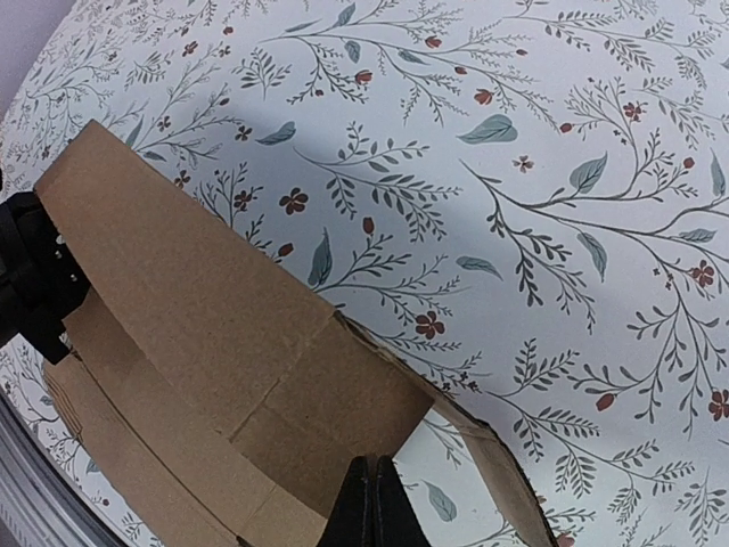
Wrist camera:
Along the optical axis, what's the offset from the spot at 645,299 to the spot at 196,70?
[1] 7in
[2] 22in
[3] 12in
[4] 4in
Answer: [4]
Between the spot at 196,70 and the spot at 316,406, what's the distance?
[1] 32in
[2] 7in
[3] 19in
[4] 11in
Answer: [4]
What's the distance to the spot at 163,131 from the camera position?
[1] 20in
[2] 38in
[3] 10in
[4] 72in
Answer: [3]
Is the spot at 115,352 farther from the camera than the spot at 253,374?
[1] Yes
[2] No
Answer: [1]
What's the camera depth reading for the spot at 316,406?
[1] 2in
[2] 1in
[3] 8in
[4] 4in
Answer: [4]
